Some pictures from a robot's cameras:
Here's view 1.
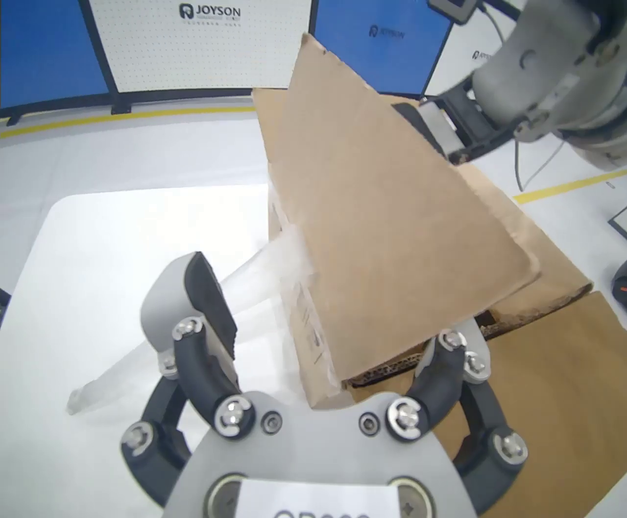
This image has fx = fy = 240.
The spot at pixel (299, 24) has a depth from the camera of 167 cm.
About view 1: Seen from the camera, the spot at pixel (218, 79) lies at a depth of 174 cm.
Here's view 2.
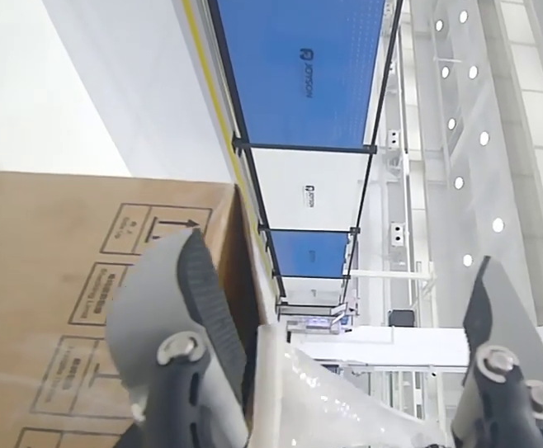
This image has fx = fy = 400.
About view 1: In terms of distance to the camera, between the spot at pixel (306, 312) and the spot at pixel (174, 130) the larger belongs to the spot at pixel (174, 130).
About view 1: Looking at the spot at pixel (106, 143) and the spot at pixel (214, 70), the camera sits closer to the spot at pixel (106, 143).
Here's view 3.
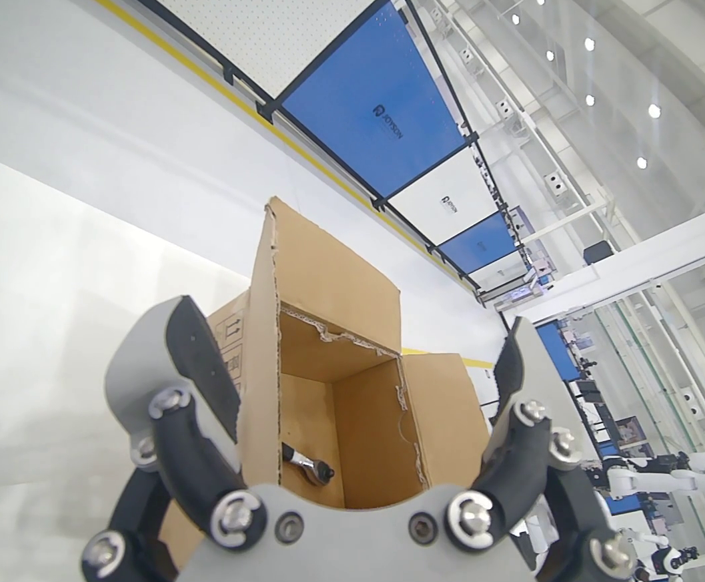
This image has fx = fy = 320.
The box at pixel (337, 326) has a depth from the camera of 42 cm.
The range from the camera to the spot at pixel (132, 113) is 129 cm.
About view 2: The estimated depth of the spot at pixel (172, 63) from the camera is 213 cm.
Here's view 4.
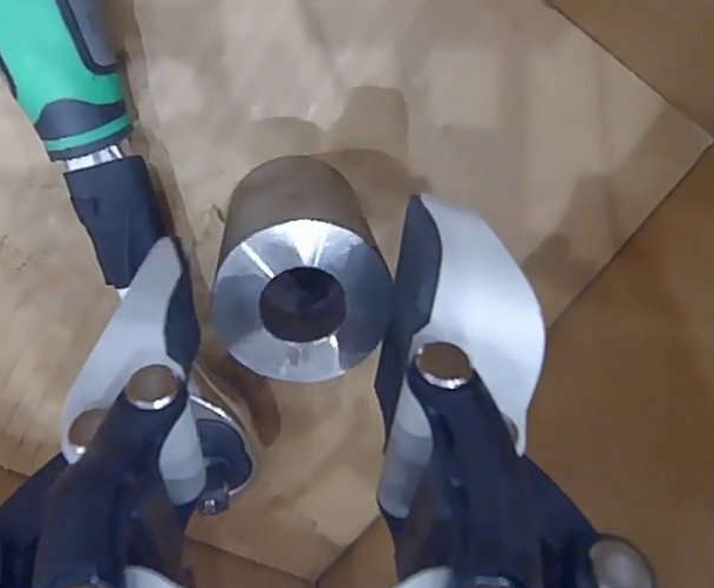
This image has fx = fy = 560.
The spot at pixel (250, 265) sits 12 cm from the camera.
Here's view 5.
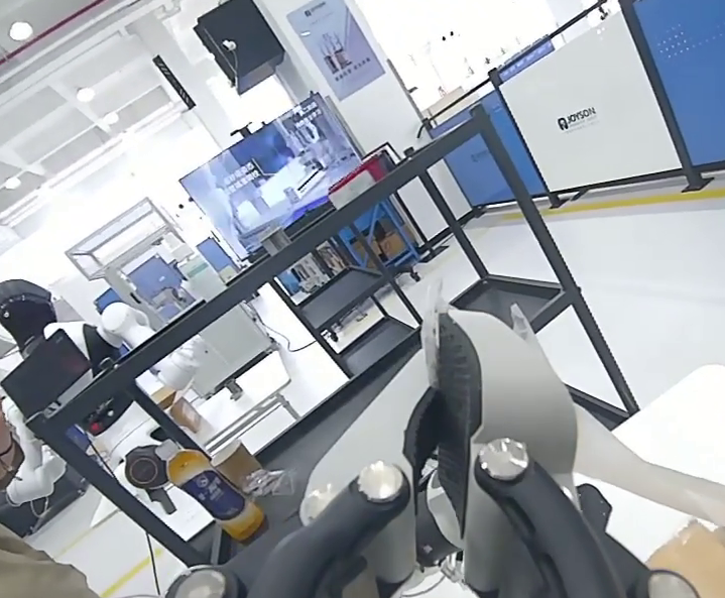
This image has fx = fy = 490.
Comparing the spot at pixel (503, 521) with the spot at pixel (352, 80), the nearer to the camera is the spot at pixel (503, 521).
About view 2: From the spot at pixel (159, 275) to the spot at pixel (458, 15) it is 1208 cm.
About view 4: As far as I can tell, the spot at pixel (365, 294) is 12 cm from the camera.
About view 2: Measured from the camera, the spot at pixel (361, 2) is 216 cm away.
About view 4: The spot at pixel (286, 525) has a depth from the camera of 23 cm.
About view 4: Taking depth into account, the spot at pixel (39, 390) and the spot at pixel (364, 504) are 13 cm apart.
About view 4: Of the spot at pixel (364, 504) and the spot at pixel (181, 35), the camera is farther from the spot at pixel (364, 504).
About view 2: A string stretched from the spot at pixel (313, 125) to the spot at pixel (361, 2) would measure 100 cm.
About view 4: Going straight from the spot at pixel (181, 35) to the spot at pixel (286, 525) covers 18 cm.
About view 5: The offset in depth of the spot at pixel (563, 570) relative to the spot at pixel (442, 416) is -5 cm.
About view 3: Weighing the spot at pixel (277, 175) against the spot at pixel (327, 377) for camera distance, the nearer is the spot at pixel (327, 377).
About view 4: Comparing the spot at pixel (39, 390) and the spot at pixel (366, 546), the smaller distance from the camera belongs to the spot at pixel (39, 390).
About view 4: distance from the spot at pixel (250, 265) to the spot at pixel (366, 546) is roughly 16 cm
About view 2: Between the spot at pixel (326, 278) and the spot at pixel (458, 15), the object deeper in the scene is the spot at pixel (458, 15).
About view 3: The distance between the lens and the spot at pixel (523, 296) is 662 cm.
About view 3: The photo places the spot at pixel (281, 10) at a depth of 172 cm.
